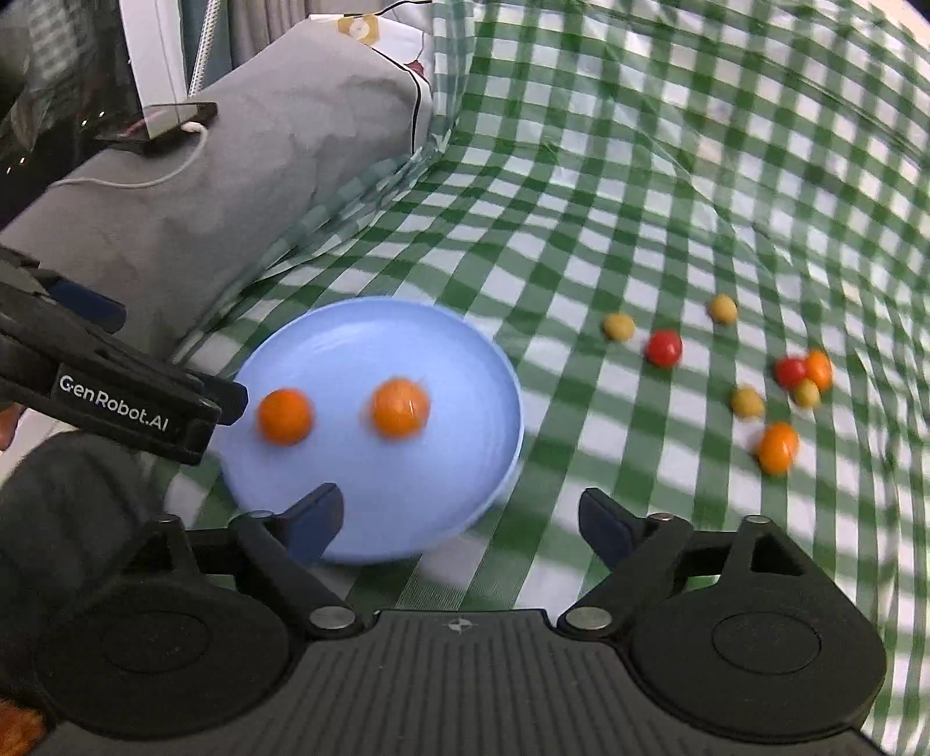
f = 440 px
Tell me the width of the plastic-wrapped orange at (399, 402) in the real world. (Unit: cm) 3.6 centimeters
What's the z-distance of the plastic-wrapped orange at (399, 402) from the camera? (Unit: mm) 259 millimeters
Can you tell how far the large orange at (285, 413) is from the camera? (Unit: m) 0.259 meters
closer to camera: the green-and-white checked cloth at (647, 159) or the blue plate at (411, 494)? the blue plate
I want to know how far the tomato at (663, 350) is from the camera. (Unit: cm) 32.6 centimeters
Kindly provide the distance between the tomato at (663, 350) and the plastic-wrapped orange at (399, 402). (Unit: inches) 8.5 inches
